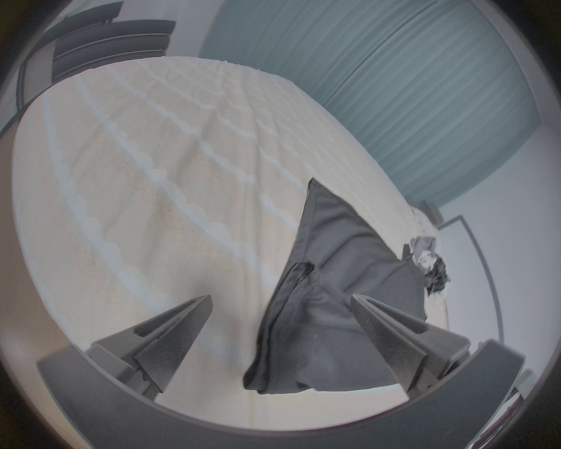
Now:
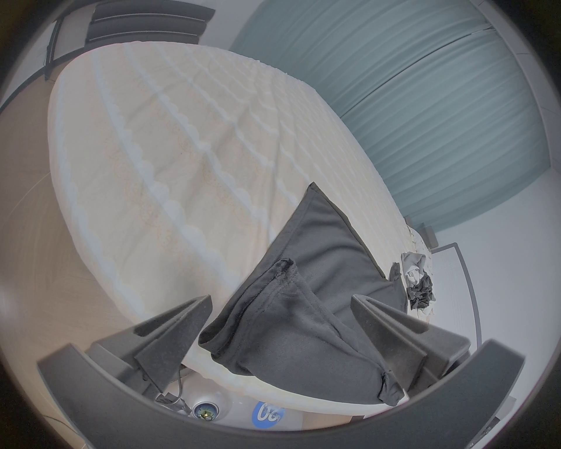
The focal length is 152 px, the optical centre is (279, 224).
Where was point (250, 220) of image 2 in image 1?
[233, 264]
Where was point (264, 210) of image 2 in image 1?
[250, 245]
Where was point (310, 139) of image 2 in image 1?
[296, 135]
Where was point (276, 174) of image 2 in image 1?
[259, 189]
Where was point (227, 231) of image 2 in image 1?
[205, 289]
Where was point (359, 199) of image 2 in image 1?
[360, 192]
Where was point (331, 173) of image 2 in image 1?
[325, 170]
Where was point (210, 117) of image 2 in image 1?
[166, 135]
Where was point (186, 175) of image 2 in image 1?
[140, 224]
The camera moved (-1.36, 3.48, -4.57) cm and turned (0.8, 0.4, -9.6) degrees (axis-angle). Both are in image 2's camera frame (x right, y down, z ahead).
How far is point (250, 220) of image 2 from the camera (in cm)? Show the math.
Match in image 1: (233, 264)
Lens distortion: small
With the camera's turn undone = (233, 264) rotated by (-0.8, -0.4, 9.6) degrees = (225, 258)
Disparity in y = 258 - 220 = 38 px
Pixels from centre = 258 - 224 = 34 px
Depth = (focal length × move down - pixels from centre × move ahead) / disparity = (152 × 3.48 - 34 × (-4.57)) / 38 = (528.96 - (-155.38)) / 38 = 684.34 / 38 = 18.0 cm
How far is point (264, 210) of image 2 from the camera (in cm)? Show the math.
Match in image 1: (250, 245)
Lens distortion: small
With the camera's turn undone = (250, 245) rotated by (-0.8, -0.4, 9.6) degrees = (246, 242)
Disparity in y = 242 - 210 = 32 px
Pixels from centre = 242 - 224 = 18 px
Depth = (focal length × move down - pixels from centre × move ahead) / disparity = (152 × 3.48 - 18 × (-4.57)) / 32 = (528.96 - (-82.26)) / 32 = 611.22 / 32 = 19.1 cm
